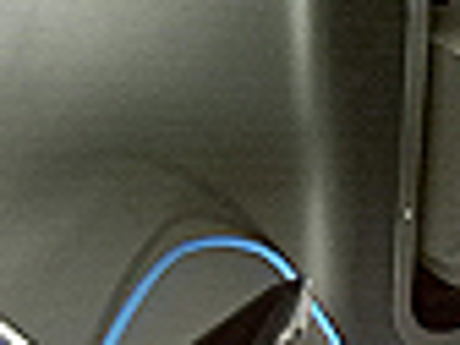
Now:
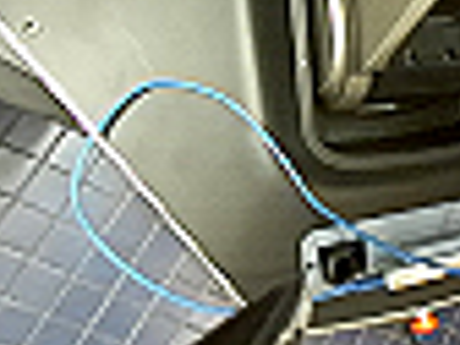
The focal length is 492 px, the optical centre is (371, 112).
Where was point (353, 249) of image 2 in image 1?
out of view
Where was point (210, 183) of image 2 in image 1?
out of view
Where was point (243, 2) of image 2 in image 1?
[305, 92]
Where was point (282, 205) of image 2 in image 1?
out of view
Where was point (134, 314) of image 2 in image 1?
out of view
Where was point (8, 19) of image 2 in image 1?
out of view
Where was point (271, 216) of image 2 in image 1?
out of view
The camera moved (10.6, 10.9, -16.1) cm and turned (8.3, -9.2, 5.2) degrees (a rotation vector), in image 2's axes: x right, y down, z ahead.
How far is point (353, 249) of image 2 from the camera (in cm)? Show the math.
Same point in image 1: out of view, so can't triangulate
Estimated depth ≈ 40.0 cm
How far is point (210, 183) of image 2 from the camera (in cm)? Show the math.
Same point in image 1: out of view, so can't triangulate
Estimated depth ≈ 36.3 cm
